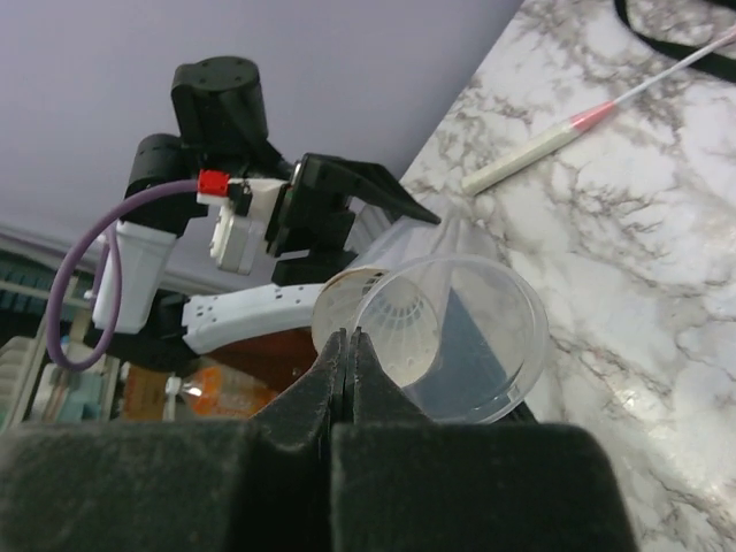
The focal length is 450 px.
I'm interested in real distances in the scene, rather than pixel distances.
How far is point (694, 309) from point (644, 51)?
0.29m

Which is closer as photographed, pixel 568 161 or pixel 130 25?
pixel 568 161

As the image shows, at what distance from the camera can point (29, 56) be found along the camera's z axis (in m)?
0.57

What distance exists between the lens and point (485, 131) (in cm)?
65.3

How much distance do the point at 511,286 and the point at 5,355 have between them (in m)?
2.66

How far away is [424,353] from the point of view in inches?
7.61

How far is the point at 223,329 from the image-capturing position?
56.8cm

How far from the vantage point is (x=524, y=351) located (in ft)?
0.63

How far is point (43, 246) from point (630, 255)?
81.0 centimetres

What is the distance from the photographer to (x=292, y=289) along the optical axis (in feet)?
1.88

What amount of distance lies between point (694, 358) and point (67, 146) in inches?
31.35

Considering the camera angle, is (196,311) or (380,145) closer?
(196,311)

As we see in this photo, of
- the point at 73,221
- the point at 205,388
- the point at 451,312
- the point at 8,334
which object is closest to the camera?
the point at 451,312

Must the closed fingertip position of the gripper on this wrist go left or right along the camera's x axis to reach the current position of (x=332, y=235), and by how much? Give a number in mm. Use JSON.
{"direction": "left", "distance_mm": 29}

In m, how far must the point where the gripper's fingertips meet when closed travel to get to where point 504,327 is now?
0.08

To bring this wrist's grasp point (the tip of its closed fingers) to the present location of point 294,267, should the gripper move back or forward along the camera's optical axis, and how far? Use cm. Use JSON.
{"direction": "forward", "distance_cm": 22.2}

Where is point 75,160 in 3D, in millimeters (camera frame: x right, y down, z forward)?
(-435, -173, 656)

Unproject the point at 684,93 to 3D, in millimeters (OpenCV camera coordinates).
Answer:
(304, -179, 432)

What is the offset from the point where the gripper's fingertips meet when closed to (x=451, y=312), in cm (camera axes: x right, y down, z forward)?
(4.1, -0.5, 4.8)

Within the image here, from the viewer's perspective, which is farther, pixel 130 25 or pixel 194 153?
pixel 130 25

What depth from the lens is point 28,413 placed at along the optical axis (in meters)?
1.94

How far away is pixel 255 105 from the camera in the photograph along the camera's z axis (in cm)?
36.6

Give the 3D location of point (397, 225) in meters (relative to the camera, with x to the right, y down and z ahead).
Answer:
(0.022, -0.044, 0.381)

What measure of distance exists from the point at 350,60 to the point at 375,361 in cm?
68.3

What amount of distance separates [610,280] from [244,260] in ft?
1.14

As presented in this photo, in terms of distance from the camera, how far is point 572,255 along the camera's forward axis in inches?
18.98

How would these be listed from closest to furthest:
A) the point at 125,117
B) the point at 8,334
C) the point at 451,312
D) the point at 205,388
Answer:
the point at 451,312, the point at 125,117, the point at 205,388, the point at 8,334
